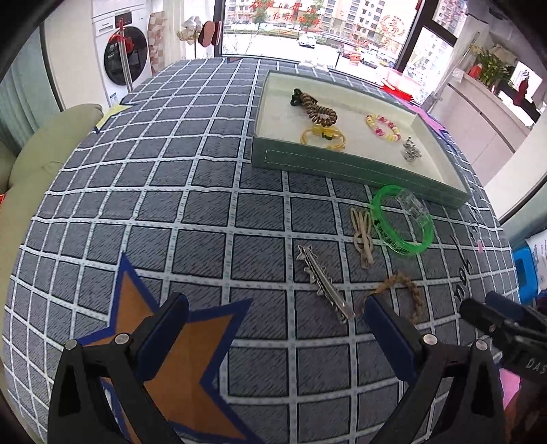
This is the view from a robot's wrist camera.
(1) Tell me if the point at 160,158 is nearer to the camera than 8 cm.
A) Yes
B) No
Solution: B) No
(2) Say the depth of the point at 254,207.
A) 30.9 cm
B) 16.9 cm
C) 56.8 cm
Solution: B) 16.9 cm
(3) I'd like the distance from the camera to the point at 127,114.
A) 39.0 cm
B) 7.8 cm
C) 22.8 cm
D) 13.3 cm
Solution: C) 22.8 cm
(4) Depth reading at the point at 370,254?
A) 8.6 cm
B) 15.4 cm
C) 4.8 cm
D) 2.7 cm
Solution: B) 15.4 cm
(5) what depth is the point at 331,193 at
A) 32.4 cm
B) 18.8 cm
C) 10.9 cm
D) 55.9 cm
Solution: B) 18.8 cm
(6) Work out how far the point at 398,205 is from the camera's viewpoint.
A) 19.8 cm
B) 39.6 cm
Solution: A) 19.8 cm
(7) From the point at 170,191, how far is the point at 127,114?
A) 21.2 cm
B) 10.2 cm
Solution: A) 21.2 cm
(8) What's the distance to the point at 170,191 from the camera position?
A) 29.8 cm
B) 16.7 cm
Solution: B) 16.7 cm
